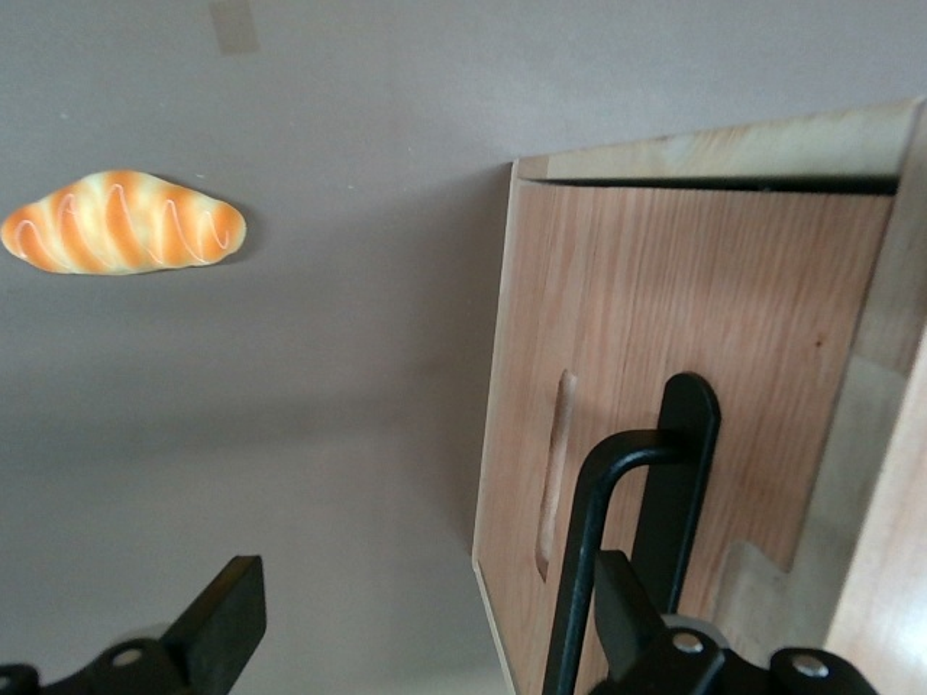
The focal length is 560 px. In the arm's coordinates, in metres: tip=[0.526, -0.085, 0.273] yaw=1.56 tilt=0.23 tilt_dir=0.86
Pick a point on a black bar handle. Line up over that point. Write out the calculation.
Black bar handle: at (643, 537)
Going straight down, the gripper lands at: (384, 317)
Gap right in the image: about 0.080 m
Gap up in the image: about -0.026 m
Image right, in the arm's axes = (cos(yaw), sin(yaw)) = (cos(1.56), sin(1.56)) = (0.011, 1.000)
Image up, in the arm's axes = (-sin(yaw), cos(yaw)) = (-1.000, 0.011)
Move = gap right * image right + gap up * image up = 0.080 * (0.011, 1.000) + (-0.026) * (-1.000, 0.011) = (0.027, 0.080) m
New position = tip + move = (0.526, -0.085) + (0.027, 0.080) = (0.553, -0.005) m
Length of the move = sqrt(0.027^2 + 0.080^2) = 0.084 m
Lined up to begin with (within 0.02 m)? 0.084 >= 0.02, so no
